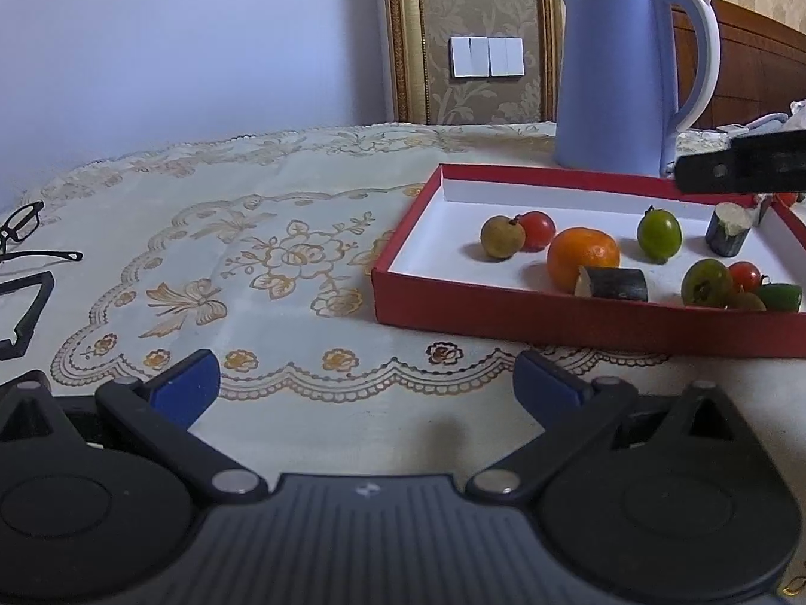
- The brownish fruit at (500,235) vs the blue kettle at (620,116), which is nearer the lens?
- the brownish fruit
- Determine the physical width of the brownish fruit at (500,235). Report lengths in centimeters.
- 3.0 cm
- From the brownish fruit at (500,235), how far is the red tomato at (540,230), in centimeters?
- 3.2 cm
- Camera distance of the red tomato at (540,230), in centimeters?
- 29.0 cm
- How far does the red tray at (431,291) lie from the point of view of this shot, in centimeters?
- 22.2 cm
